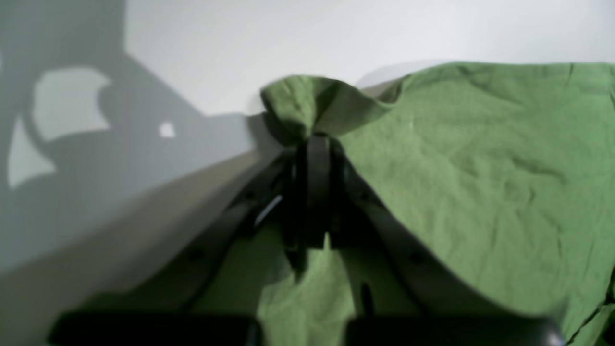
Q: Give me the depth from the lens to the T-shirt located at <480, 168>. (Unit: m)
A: 0.201 m
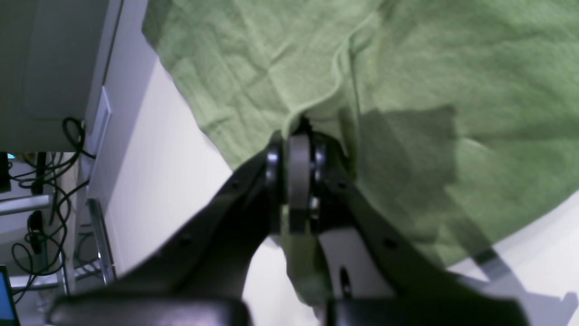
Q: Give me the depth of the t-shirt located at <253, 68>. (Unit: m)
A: 0.180 m
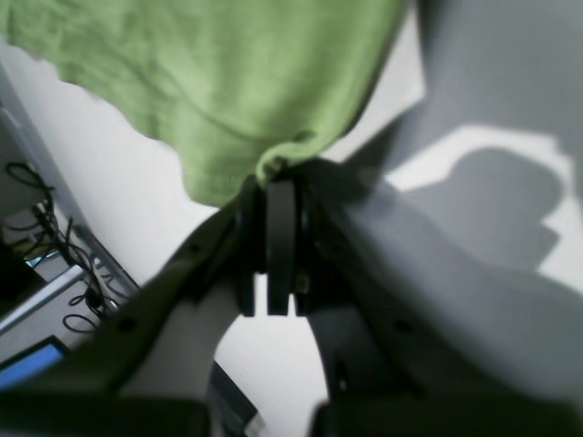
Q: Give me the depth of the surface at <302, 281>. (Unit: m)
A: 0.099 m
